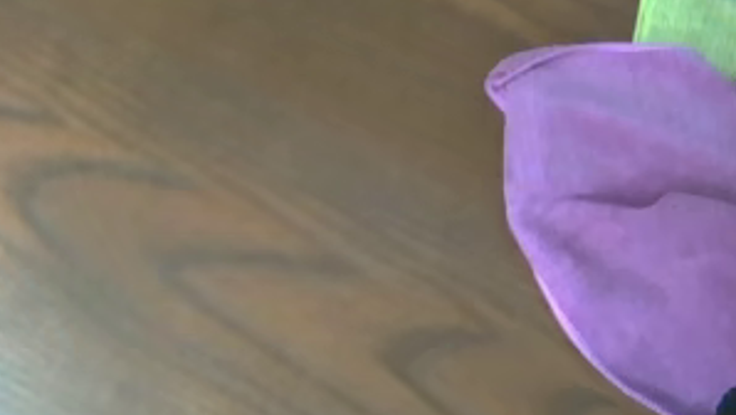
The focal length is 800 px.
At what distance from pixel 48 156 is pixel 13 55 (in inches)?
2.74

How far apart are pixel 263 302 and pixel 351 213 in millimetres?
73

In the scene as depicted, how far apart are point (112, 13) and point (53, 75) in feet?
0.176

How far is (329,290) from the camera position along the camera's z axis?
1.502 feet

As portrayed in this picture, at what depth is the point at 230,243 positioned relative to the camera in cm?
45.7

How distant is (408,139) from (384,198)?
41mm

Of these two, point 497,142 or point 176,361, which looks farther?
point 497,142

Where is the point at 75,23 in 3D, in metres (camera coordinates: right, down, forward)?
(-0.182, -0.114, 0.478)

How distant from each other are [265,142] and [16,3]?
180 millimetres

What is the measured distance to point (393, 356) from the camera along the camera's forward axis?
45.3 centimetres

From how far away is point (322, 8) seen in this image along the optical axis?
0.501m

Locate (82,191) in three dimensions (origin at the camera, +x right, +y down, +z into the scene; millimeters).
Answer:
(-166, -9, 454)

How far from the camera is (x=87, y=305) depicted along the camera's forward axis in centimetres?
43.9

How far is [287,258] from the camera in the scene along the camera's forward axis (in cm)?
45.9

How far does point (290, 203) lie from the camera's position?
46.7cm

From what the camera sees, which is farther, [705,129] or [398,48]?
[398,48]

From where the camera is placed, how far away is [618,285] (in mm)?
466

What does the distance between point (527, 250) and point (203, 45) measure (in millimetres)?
229

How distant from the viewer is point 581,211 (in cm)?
46.8

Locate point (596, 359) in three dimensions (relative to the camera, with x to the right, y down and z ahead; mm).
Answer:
(125, 83, 459)

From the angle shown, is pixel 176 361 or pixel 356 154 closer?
pixel 176 361
